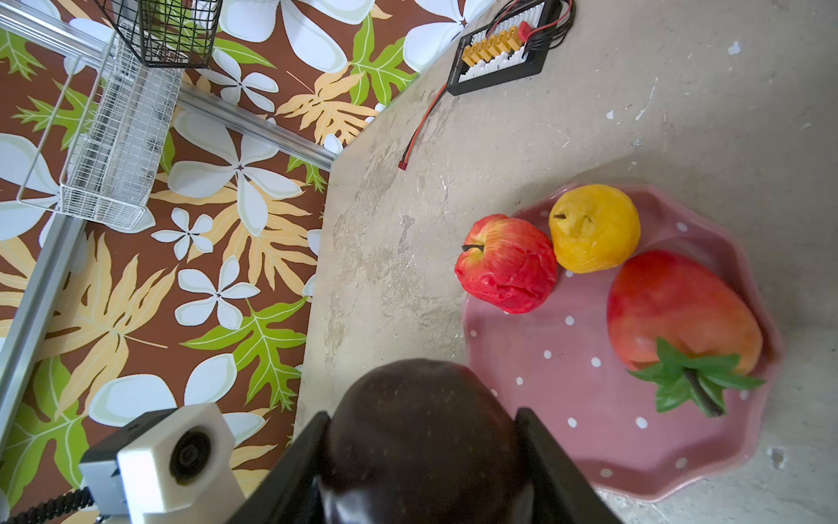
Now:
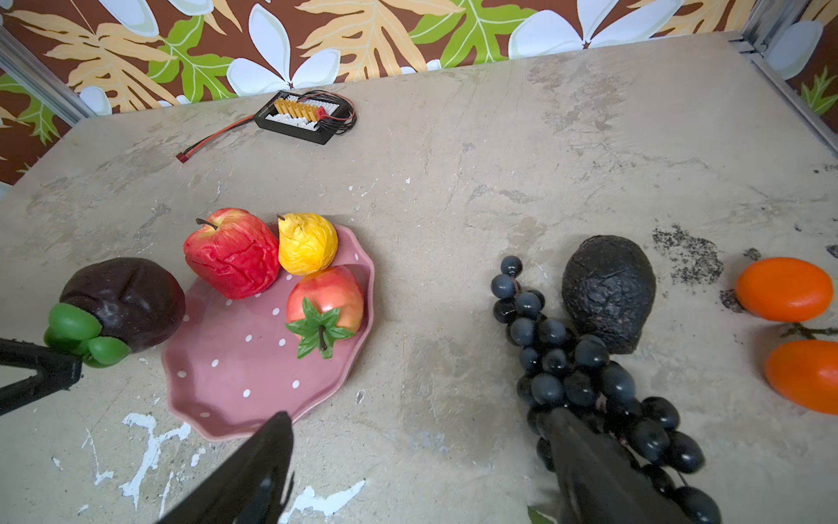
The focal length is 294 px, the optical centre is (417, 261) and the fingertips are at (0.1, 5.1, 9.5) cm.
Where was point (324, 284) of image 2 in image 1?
[674, 304]
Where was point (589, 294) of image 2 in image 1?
out of view
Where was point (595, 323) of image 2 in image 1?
out of view
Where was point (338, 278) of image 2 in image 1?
[694, 290]
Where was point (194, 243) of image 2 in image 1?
[468, 271]
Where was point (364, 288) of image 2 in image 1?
[738, 286]
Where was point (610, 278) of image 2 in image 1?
out of view
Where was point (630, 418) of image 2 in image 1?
out of view
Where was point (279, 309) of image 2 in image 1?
[573, 318]
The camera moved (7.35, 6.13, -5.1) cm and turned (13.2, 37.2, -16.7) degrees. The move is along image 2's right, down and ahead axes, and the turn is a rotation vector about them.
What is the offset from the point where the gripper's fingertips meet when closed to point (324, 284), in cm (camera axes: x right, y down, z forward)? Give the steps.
Same point in image 1: (674, 304)
Lens distortion: small
With the camera's turn undone = (674, 304) rotated by (-13.2, -37.2, 16.7) degrees = (420, 394)
Disparity in y = 394 - 284 = 110 px
Pixels from centre = 394 - 261 = 133 px
Depth = (focal length × move down - pixels from centre × move ahead) / disparity = (294 × 6.13 - 133 × (-5.1)) / 110 = (1802.22 - (-678.3)) / 110 = 2480.52 / 110 = 22.6 cm
Right of the camera ≈ -7.1 cm
Down from the camera ≈ 1.6 cm
Offset = (right, down, depth) - fingertips = (-7.1, 1.6, 22.6) - (0.1, 5.1, 9.5) = (-7.2, -3.5, 13.1) cm
Between the fingers? no
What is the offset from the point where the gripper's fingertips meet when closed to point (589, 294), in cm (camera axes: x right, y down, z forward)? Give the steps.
Same point in image 1: out of view, so can't triangulate
Estimated depth ≈ 20.4 cm
Right of the camera = (x - centre x) × depth / focal length = (589 - 417) × 20.4 / 294 = 11.9 cm
Down from the camera = (y - centre y) × depth / focal length = (294 - 261) × 20.4 / 294 = 2.3 cm
Offset = (right, down, depth) - fingertips = (11.9, 2.3, 20.4) - (0.1, 5.1, 9.5) = (11.8, -2.8, 10.9) cm
Between the fingers? no
